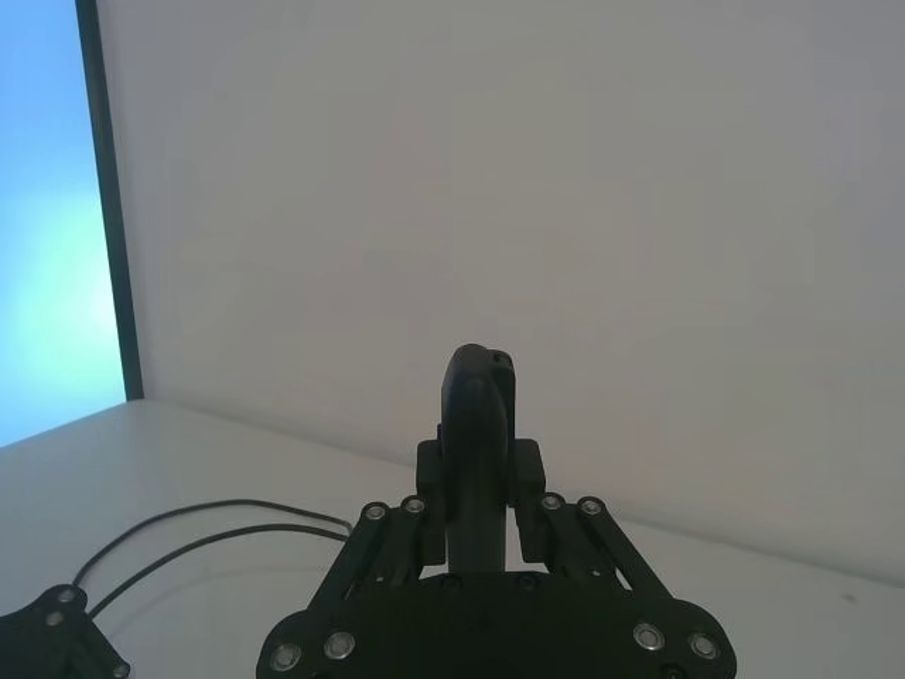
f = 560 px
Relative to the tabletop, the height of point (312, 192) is 298 mm.
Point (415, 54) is 431 mm above the tabletop.
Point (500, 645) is 256 mm above the tabletop.
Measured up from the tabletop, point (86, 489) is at 0 mm.
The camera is 324 mm above the tabletop.
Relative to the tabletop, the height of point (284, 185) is 304 mm.
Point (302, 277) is 202 mm above the tabletop.
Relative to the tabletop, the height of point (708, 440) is 96 mm.
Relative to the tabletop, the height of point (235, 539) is 0 mm.
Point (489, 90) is 399 mm above the tabletop.
